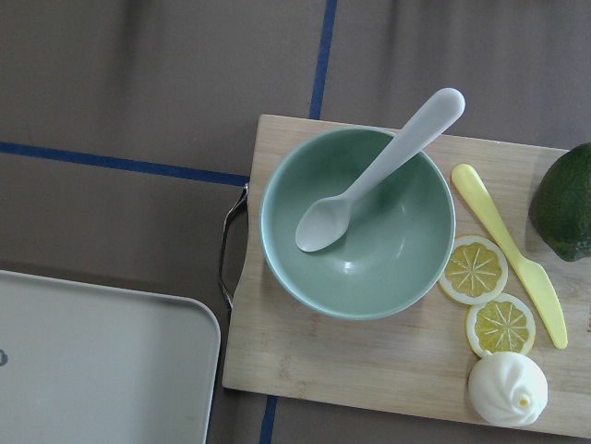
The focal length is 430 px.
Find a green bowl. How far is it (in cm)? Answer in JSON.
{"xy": [391, 256], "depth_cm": 33.5}
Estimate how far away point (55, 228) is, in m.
0.392
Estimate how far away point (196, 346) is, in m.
0.379
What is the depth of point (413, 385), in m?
0.362
